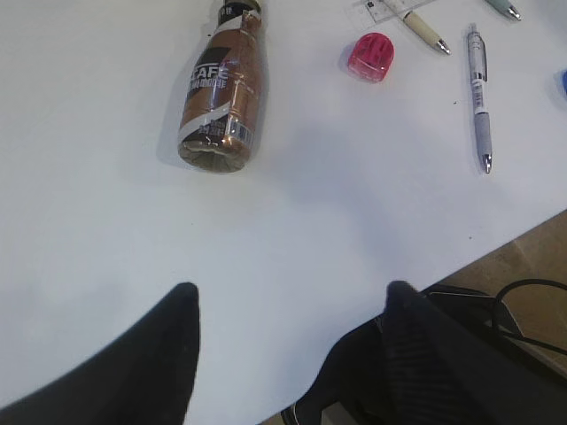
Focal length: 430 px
Input: Please give distance of point 319,294 from point 518,51. In cm, please.
Output: Roughly 30.0 cm in a straight line.
Input: Estimate the true distance between point 485,114 and point 277,146. In cm, please.
Output: It comes to 18.8 cm.
Input: Give me the depth of point 518,51. In cm, please.
Output: It's about 42.0 cm away.
Input: What's the range from the camera to point 389,176? In cm, please.
Output: 38.4 cm.
Input: Quick check: how far is point 335,17 from point 118,92? In cm, please.
Output: It's about 21.3 cm.
Input: Tell me the distance from the viewpoint to point 319,294. In cm, please.
Output: 35.6 cm or so.
